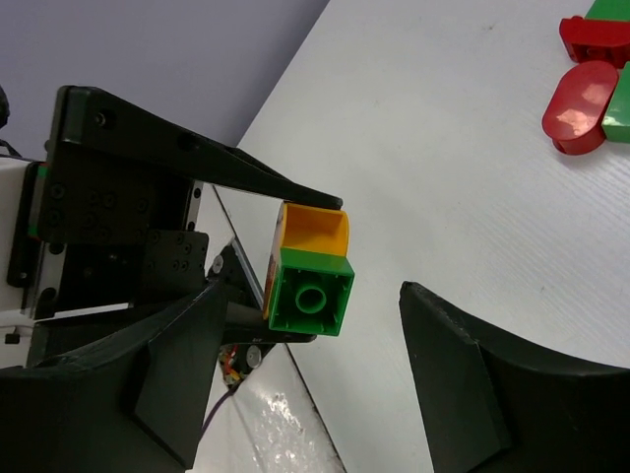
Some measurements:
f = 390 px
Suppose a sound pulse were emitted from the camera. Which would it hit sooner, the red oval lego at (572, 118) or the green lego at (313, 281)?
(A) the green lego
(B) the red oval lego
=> A
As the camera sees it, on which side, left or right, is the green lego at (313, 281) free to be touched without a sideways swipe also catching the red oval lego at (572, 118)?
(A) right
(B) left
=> B
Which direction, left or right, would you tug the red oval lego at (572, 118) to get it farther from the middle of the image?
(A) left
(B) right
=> B
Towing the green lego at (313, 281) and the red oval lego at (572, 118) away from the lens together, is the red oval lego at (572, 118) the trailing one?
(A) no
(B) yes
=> A
